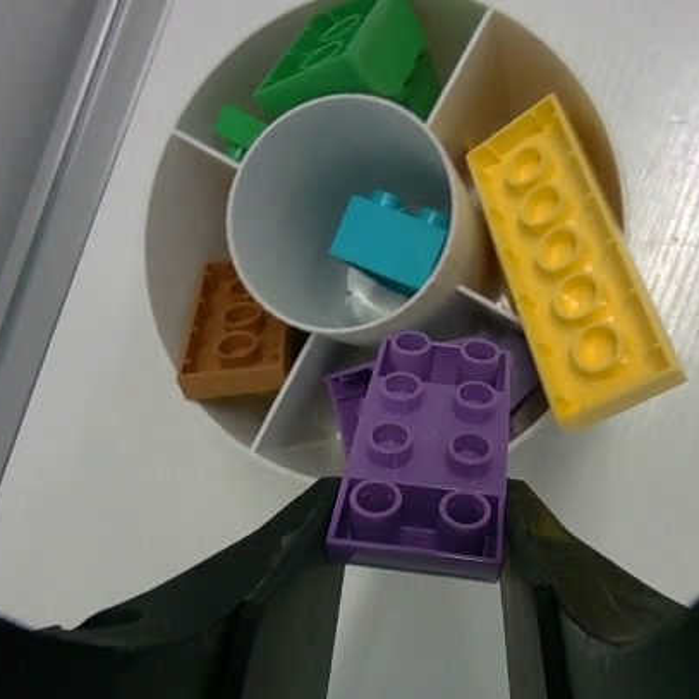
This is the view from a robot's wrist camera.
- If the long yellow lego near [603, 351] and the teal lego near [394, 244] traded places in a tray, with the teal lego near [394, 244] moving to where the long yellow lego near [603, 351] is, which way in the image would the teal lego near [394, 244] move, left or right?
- right
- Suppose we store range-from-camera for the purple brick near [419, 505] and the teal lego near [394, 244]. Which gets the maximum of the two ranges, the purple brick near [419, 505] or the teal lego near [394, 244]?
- the teal lego
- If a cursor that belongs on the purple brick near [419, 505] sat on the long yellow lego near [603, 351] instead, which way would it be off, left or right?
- right
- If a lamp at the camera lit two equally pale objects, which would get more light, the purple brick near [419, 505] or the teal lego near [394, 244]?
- the purple brick
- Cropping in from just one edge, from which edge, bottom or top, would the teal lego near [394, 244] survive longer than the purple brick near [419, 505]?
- bottom
